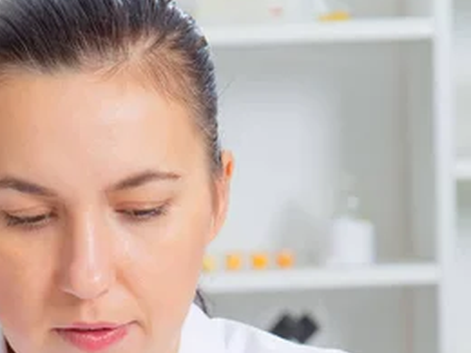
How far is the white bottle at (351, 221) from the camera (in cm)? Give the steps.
Edges: (350, 176), (344, 267)
Real size ~ 11.0 cm
Size in the image = sqrt((350 - 344)**2 + (267 - 176)**2) = 91 px
Focal length ~ 2430 px
Distance = focal length * real size / size in the image = 2430 * 11.0 / 91 = 293.7 cm
